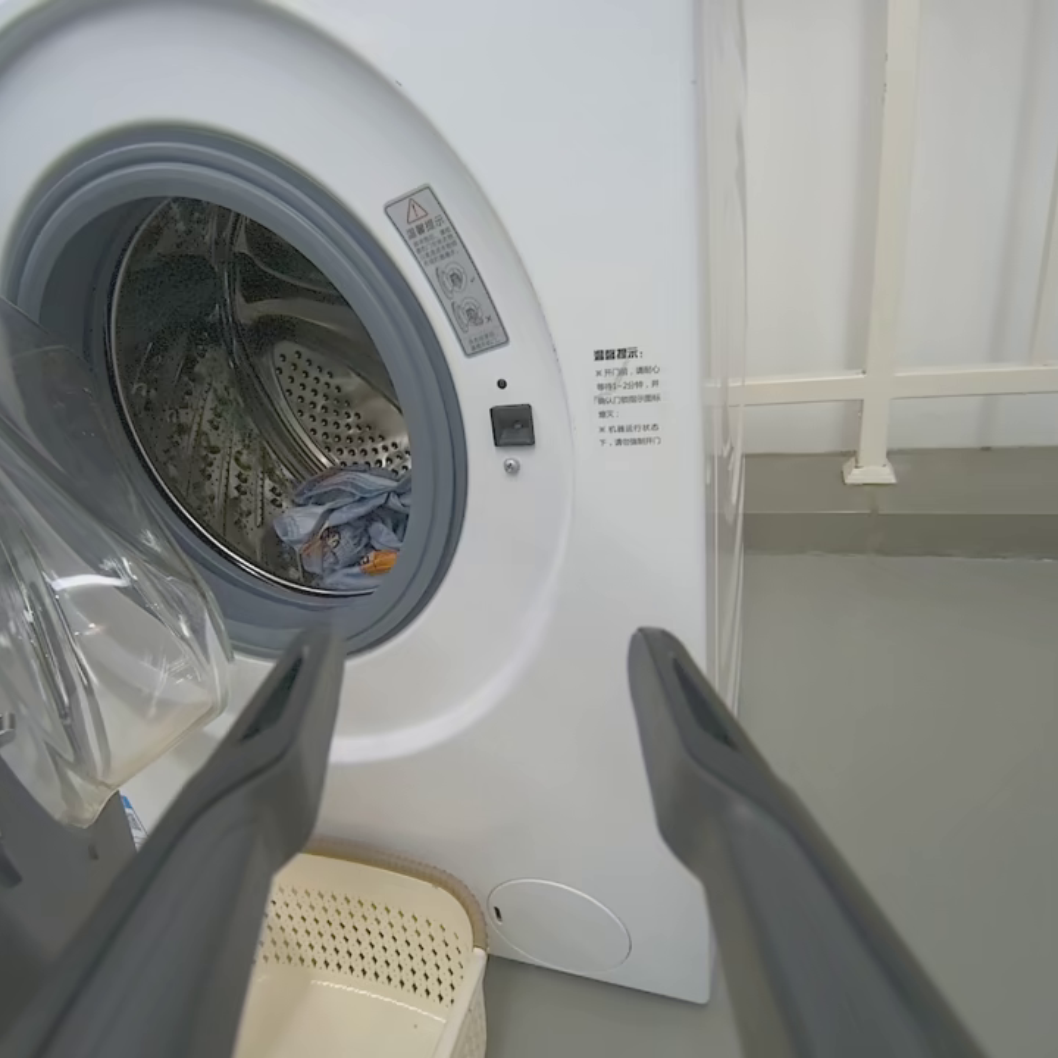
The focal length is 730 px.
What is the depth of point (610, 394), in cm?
32.8
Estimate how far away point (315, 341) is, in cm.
73.2
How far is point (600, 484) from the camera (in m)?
0.349
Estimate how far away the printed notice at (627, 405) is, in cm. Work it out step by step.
Real size ~ 4.5 cm
Endpoints: (626, 347), (629, 447)
Size in the image = sqrt((629 - 626)**2 + (447 - 347)**2) = 100 px
Depth = focal length * real size / size in the image = 730 * 4.5 / 100 = 32.9 cm
